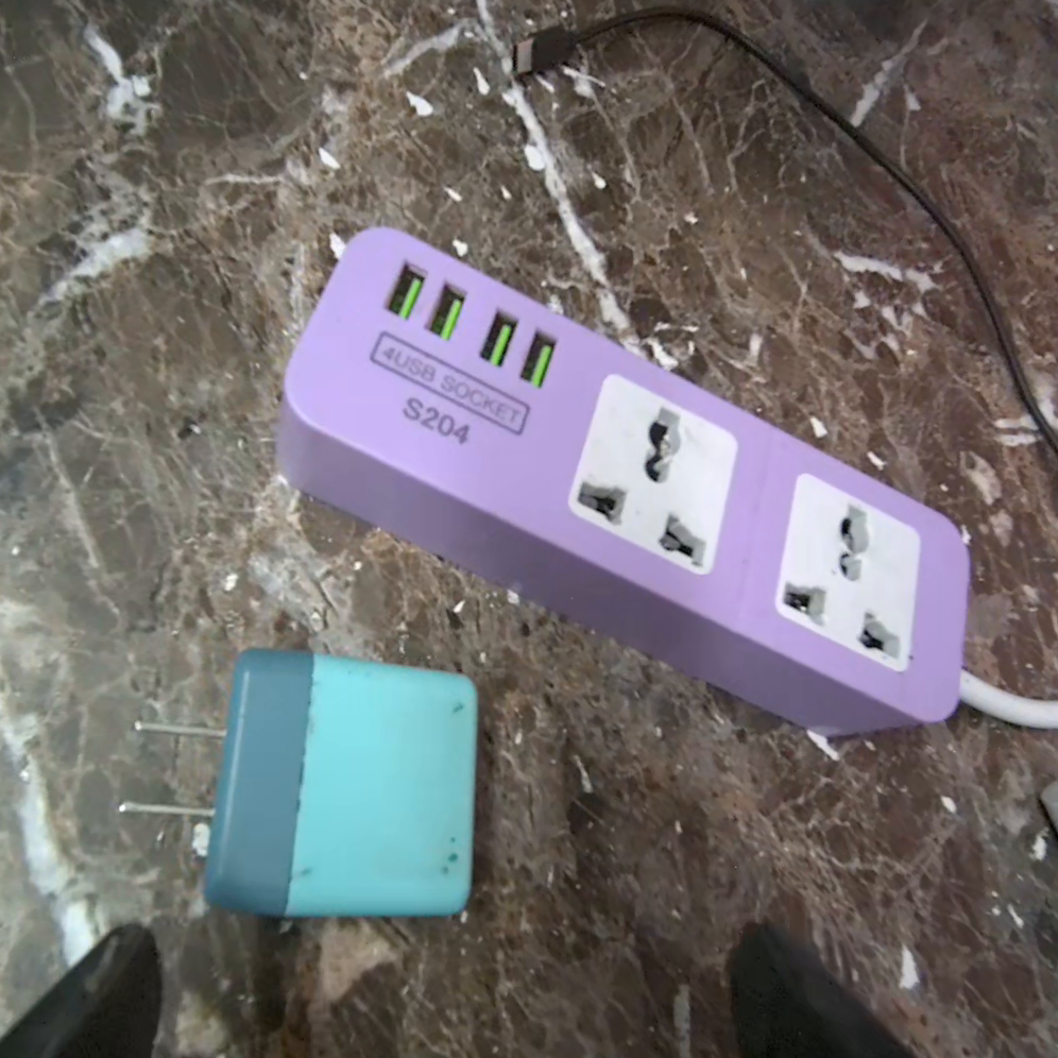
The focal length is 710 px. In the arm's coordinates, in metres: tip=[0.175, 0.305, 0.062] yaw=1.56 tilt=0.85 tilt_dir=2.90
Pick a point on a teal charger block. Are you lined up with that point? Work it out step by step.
Teal charger block: pixel (346, 795)
Where the gripper would land, going straight down: (397, 930)
Offset right in the image ≈ -0.011 m
Offset up in the image ≈ 0.020 m
Image right, in the arm's axes = (cos(yaw), sin(yaw)) = (cos(1.56), sin(1.56)) = (0.011, 1.000)
Image up, in the arm's axes = (-sin(yaw), cos(yaw)) = (-1.000, 0.011)
Move = offset right × image right + offset up × image up = -0.011 × (0.011, 1.000) + 0.020 × (-1.000, 0.011) = (-0.020, -0.011) m
Goal = tip + move = (0.175, 0.305) + (-0.020, -0.011) = (0.155, 0.294) m
Distance to move = √((-0.020)² + (-0.011)²) = 0.023 m
Lined up (within 0.02 m)? 0.023 ≥ 0.02, so no
